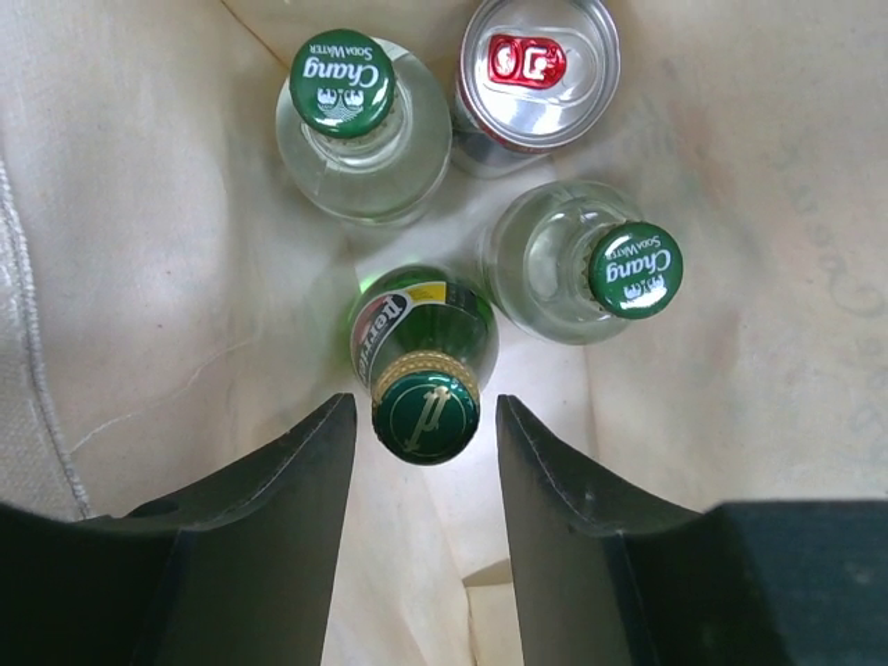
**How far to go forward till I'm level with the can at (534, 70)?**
9.4 cm

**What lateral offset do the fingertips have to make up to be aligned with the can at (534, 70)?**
right: 3.4 cm

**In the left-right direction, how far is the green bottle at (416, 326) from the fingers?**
left: 0.4 cm

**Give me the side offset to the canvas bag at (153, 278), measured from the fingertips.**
left: 5.5 cm

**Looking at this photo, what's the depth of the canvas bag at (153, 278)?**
11.2 cm

